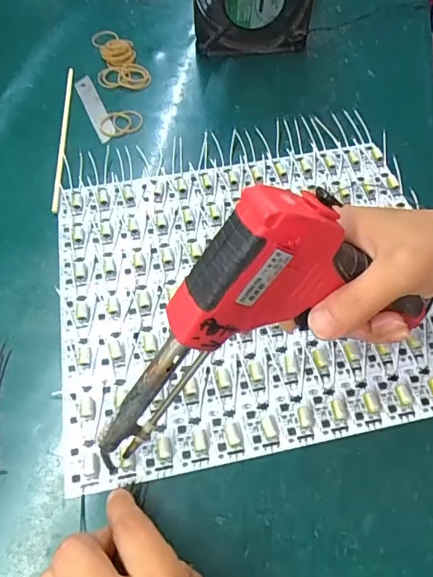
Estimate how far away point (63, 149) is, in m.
0.451
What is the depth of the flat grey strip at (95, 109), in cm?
48.2
